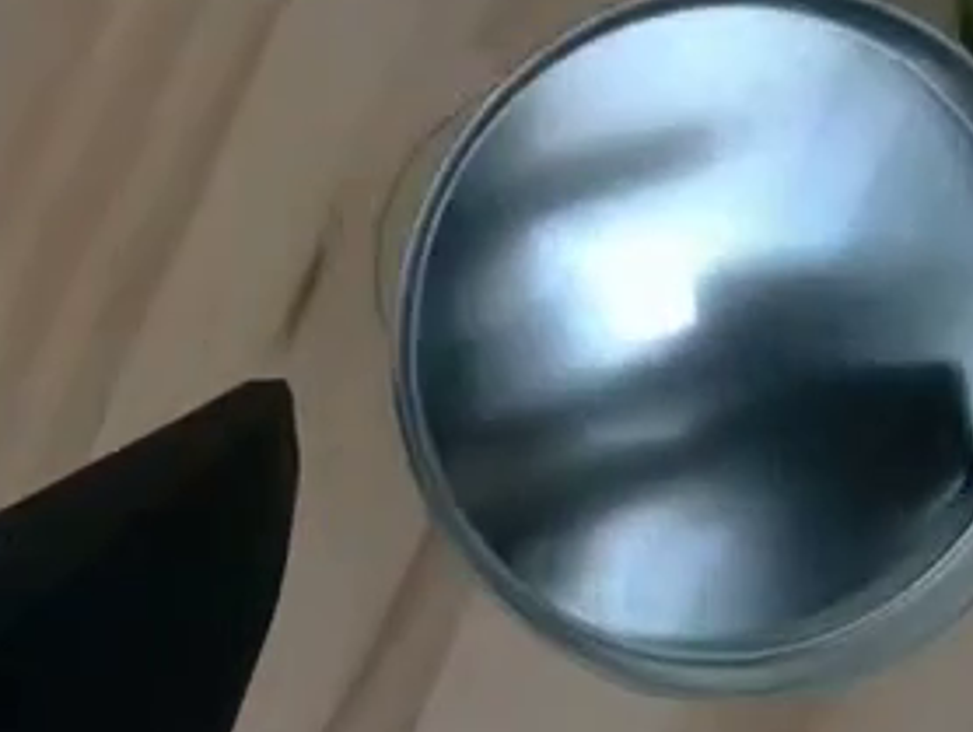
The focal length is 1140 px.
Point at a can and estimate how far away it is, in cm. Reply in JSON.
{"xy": [726, 327], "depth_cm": 10.9}
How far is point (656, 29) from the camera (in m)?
0.106
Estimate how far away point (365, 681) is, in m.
0.197
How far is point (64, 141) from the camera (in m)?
0.186
